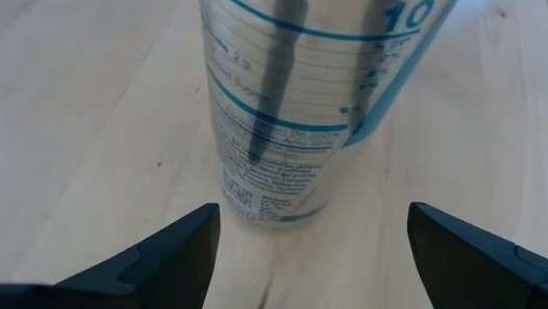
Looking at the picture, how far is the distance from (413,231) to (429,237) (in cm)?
1.0

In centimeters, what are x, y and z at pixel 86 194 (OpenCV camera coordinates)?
(-8.4, 1.8, 15.2)

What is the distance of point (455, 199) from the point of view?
0.151 metres

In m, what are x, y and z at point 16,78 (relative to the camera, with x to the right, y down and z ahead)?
(-0.144, -0.042, 0.188)

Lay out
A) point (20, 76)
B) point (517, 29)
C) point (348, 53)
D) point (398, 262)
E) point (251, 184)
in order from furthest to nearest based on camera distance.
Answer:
point (517, 29), point (20, 76), point (398, 262), point (251, 184), point (348, 53)

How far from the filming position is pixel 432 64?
0.636 ft

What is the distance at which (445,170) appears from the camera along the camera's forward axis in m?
0.158

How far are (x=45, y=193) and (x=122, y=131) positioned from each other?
4.4cm

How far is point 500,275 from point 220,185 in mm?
114

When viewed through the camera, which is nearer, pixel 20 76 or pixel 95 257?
pixel 95 257

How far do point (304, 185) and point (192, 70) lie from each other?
0.115 m

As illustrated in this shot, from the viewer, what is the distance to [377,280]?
0.438 feet

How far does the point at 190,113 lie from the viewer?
0.577 feet

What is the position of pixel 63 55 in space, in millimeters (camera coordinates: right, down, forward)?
(-123, -58, 198)

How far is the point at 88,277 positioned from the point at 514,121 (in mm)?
199

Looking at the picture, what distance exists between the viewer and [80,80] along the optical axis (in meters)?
0.187

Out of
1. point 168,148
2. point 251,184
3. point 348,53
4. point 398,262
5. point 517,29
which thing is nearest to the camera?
point 348,53

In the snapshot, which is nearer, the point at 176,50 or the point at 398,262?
the point at 398,262

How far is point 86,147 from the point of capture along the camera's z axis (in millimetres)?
165

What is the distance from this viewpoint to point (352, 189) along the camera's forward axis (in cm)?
15.3

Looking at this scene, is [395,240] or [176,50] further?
[176,50]

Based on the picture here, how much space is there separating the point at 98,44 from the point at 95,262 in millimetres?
132

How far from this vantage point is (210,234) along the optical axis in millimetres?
96
